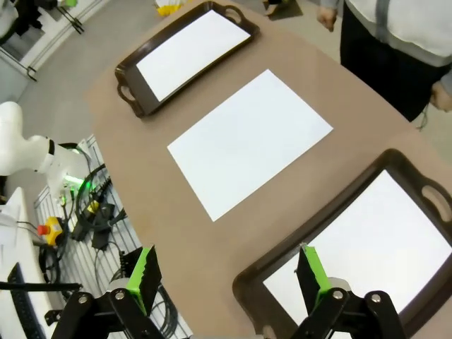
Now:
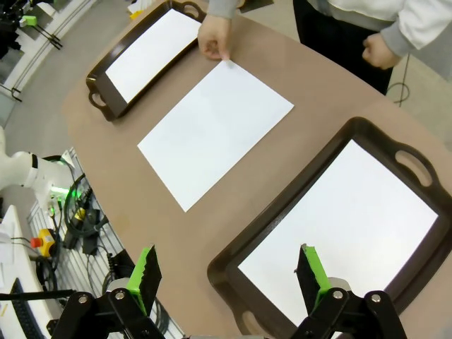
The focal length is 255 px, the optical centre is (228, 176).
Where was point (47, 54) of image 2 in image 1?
[68, 37]
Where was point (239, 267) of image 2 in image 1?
[264, 282]
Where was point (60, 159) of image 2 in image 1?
[76, 147]
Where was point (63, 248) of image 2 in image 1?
[70, 239]
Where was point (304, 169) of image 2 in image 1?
[340, 194]
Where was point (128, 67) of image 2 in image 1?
[161, 64]
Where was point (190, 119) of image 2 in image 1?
[226, 127]
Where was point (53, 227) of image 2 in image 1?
[62, 216]
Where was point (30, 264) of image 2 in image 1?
[33, 250]
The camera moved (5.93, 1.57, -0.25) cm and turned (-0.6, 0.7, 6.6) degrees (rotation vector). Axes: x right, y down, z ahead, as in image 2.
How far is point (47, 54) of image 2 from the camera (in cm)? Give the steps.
Match in image 1: (68, 37)
Lens distortion: too large to triangulate
Depth by eye ~ 302.3 cm
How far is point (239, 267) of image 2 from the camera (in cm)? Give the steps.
Match in image 1: (264, 282)
Lens distortion: too large to triangulate
Depth by eye ~ 42.0 cm
